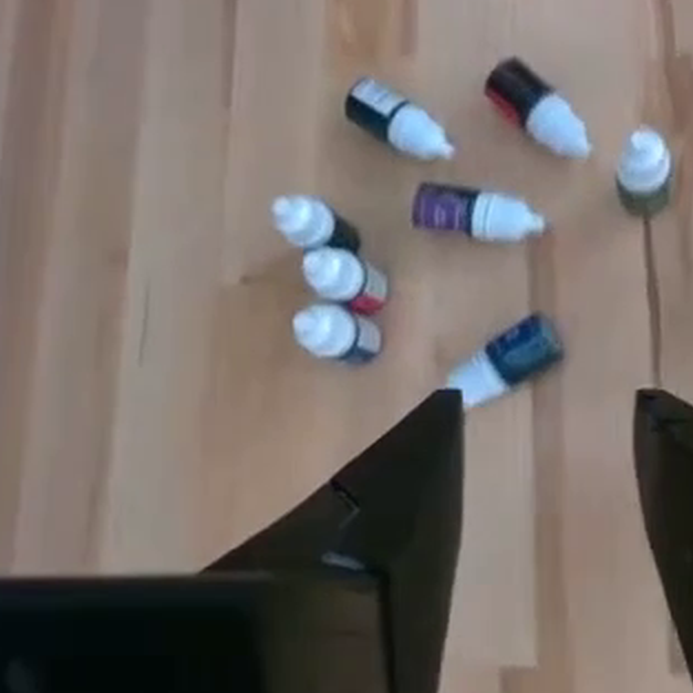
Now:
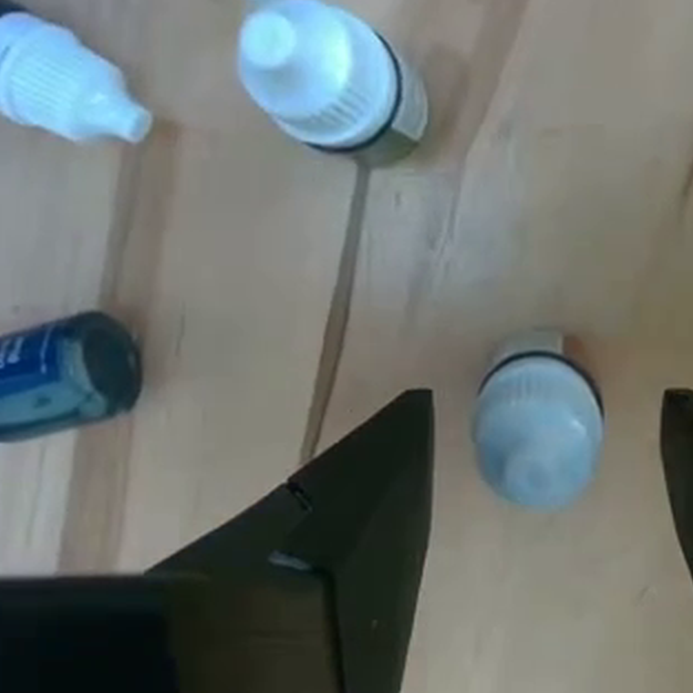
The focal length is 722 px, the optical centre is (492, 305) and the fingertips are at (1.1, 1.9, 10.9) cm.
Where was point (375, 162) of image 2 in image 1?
[652, 213]
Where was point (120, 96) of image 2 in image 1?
[535, 215]
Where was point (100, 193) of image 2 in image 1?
[521, 268]
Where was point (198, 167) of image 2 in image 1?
[564, 243]
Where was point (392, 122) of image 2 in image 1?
[667, 185]
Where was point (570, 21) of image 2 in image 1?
out of view
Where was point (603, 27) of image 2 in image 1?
out of view
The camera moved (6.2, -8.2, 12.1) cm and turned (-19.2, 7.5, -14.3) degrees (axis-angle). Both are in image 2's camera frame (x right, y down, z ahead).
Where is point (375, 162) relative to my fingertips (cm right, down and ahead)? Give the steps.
Match in image 1: (652, 213)
Lens distortion: small
Without the rotation = (652, 213) rotated by (19.2, -7.5, 14.3) degrees = (616, -11)
Disparity in x = 616 - 375 = 241 px
Pixels from centre = 616 - 492 = 124 px
Depth = (focal length · move right - pixels from centre · move ahead) / disparity = (722 · 6.2 - 124 · 12.1) / 241 = (4476.4 - 1500.4) / 241 = 2976 / 241 = 12.3 cm
Right of the camera = (x - centre x) · depth / focal length = (375 - 492) · 12.3 / 722 = -2.0 cm
Down from the camera = (y - centre y) · depth / focal length = (162 - 305) · 12.3 / 722 = -2.4 cm
Offset = (right, down, depth) - fingertips = (-2.0, -2.4, 12.3) - (1.1, 1.9, 10.9) = (-3.1, -4.3, 1.4) cm
Between the fingers? no
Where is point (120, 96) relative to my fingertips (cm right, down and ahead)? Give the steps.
Match in image 1: (535, 215)
Lens distortion: small
Without the rotation = (535, 215) rotated by (19.2, -7.5, 14.3) degrees = (496, -46)
Disparity in x = 496 - 120 = 376 px
Pixels from centre = 496 - 492 = 4 px
Depth = (focal length · move right - pixels from centre · move ahead) / disparity = (722 · 6.2 - 4 · 12.1) / 376 = (4476.4 - 48.4) / 376 = 4428 / 376 = 11.8 cm
Right of the camera = (x - centre x) · depth / focal length = (120 - 492) · 11.8 / 722 = -6.1 cm
Down from the camera = (y - centre y) · depth / focal length = (96 - 305) · 11.8 / 722 = -3.4 cm
Offset = (right, down, depth) - fingertips = (-6.1, -3.4, 11.8) - (1.1, 1.9, 10.9) = (-7.2, -5.3, 0.9) cm
Between the fingers? no
